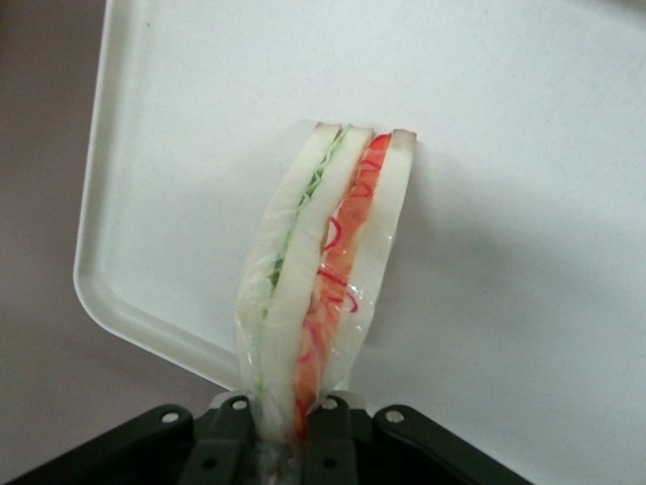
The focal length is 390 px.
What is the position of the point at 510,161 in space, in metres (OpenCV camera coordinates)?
(0.086, -0.040, 0.181)

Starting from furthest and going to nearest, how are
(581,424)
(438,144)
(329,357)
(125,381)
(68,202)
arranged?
(125,381), (68,202), (581,424), (438,144), (329,357)

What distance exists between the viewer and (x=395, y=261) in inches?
8.25

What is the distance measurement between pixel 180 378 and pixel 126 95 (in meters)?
0.187

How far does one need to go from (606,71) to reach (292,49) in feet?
0.447

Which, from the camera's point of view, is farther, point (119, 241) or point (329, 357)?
point (119, 241)

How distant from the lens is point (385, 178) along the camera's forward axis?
164mm

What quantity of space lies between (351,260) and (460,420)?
0.152 metres

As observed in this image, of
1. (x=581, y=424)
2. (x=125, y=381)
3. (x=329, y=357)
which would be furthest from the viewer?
(x=125, y=381)

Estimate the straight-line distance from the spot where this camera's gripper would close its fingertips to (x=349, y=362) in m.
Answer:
0.040

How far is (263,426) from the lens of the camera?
0.120 m

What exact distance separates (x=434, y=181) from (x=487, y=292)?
2.57 inches

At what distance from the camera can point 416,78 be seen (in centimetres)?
17.8

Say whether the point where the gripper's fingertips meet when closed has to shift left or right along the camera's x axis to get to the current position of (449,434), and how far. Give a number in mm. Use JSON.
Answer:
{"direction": "right", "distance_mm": 45}

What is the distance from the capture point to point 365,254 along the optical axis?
14.6 cm

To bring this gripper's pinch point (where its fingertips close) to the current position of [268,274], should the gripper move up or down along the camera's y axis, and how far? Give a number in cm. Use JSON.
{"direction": "up", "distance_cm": 4.3}

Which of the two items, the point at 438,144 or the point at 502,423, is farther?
the point at 502,423

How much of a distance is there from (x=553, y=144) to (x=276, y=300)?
0.464 ft

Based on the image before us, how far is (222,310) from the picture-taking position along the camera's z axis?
9.67 inches

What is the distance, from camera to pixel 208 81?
7.83 inches

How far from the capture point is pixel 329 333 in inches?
5.19

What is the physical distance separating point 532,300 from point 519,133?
0.084 meters

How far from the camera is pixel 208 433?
10.3cm

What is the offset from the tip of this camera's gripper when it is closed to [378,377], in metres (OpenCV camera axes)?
(0.044, 0.026, 0.073)

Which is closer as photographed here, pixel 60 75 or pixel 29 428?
pixel 60 75

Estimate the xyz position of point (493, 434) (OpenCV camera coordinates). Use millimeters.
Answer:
(100, 112, 233)

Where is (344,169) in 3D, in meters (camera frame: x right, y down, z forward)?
(0.008, -0.034, 0.168)
